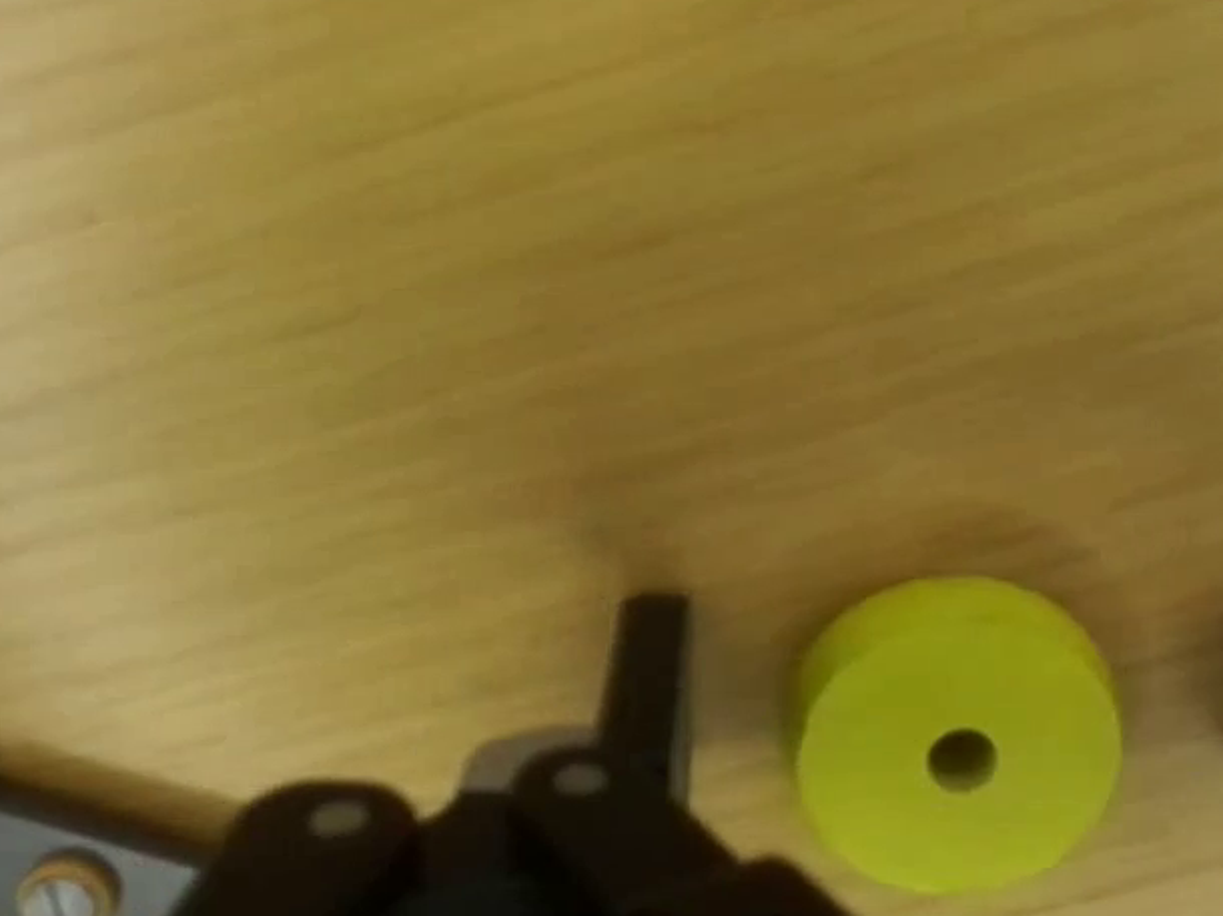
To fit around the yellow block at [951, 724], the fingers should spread 1.4 in.
